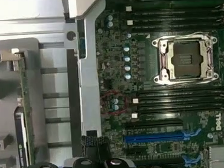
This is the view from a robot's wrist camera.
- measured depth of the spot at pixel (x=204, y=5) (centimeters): 37.1
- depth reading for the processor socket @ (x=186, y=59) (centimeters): 37.5
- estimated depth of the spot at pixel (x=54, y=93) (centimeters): 37.3
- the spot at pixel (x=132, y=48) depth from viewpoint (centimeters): 36.5
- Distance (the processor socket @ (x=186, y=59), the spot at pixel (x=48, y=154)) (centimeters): 26.2
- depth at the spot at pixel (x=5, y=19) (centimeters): 35.3
